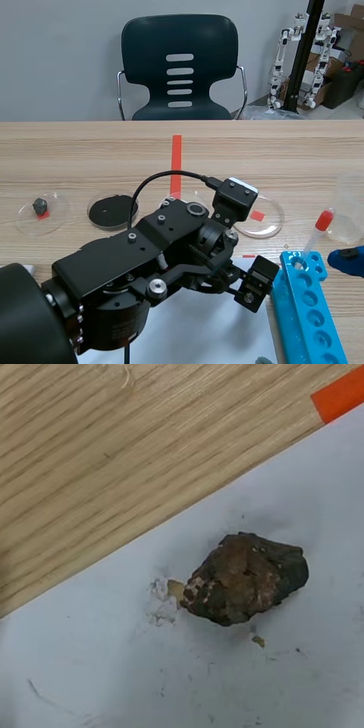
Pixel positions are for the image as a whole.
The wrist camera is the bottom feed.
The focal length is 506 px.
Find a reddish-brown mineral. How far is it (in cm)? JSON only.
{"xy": [244, 579], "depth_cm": 10.8}
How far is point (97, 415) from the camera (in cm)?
12.5
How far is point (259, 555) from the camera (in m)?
0.110
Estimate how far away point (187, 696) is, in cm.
13.0
